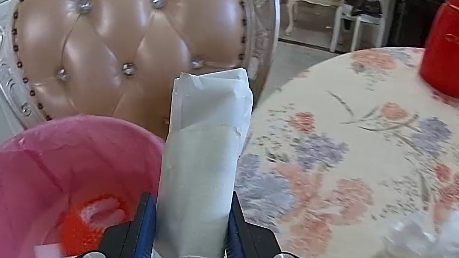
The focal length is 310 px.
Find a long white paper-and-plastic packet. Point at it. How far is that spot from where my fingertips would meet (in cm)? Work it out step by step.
Where the fingertips would meet: at (189, 212), depth ~ 12.9 cm
Long white paper-and-plastic packet: at (211, 108), depth ~ 12.2 cm
Forward = object depth - fingertip depth = 12.2 - 12.9 = -0.7 cm
Right of the fingertips ~ 0.8 cm
Down from the fingertips ~ -4.4 cm
Total distance = sqrt(forward**2 + right**2 + down**2) = sqrt((-0.7)**2 + 0.8**2 + (-4.4)**2) = 4.5 cm
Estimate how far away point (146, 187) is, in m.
0.387
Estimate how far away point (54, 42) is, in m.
0.489
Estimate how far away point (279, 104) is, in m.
0.446
